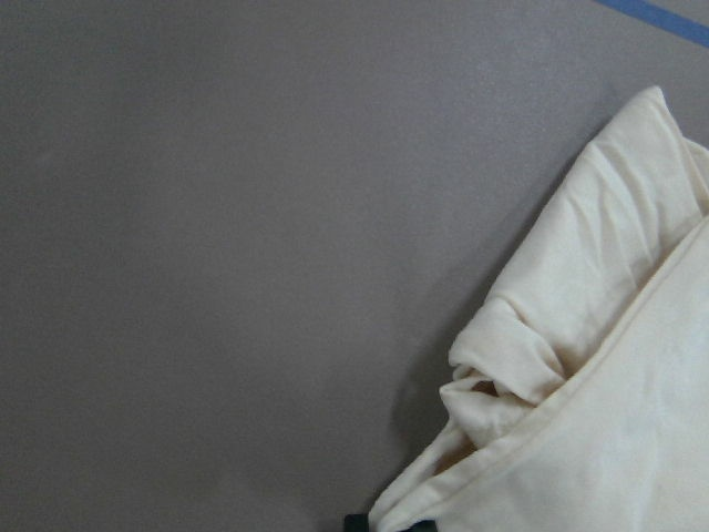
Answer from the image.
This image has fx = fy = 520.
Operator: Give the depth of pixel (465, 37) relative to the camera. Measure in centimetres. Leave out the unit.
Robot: 19.8
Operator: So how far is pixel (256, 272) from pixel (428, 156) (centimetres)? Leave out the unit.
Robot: 7.4
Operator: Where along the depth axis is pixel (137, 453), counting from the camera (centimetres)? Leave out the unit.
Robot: 15.3
